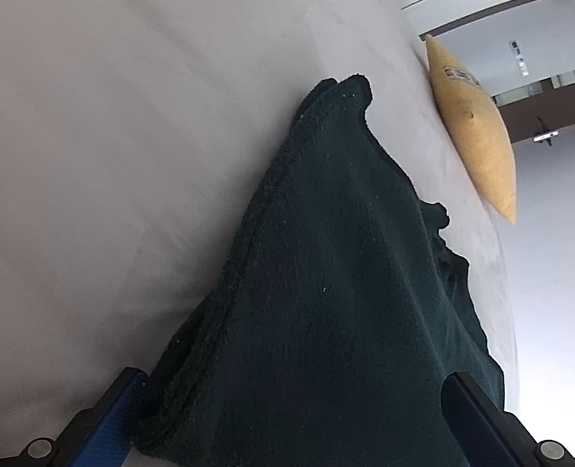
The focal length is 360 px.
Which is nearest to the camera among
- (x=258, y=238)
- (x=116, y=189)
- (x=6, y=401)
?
(x=6, y=401)

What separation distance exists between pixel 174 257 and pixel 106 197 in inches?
1.46

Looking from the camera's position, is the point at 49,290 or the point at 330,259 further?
the point at 330,259

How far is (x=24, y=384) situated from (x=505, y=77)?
13.653ft

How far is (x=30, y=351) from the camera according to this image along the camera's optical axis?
8.6 centimetres

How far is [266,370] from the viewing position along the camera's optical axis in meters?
0.149

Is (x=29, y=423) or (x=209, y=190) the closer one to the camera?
(x=29, y=423)

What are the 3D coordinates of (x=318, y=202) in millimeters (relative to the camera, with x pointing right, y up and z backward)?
(17, 18, -202)

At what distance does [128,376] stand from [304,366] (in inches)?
3.56

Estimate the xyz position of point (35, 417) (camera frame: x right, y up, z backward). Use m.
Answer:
(-0.077, -0.052, -0.078)

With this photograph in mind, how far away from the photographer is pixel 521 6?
2.283 meters

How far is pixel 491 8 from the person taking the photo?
227.5 centimetres

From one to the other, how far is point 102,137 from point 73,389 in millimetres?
97

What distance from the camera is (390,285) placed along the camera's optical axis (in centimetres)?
22.2

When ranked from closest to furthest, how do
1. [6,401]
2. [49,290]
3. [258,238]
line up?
[6,401] → [49,290] → [258,238]

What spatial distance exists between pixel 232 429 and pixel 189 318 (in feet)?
0.160

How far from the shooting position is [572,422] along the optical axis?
42.18 inches

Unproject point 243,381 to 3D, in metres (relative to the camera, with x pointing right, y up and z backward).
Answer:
(-0.019, -0.060, -0.139)

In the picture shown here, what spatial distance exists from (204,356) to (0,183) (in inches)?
3.82

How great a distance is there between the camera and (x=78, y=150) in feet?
0.395

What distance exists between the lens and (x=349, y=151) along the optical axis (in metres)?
0.248

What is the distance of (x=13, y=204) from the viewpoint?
0.314 feet

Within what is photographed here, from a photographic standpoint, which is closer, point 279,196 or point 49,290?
point 49,290
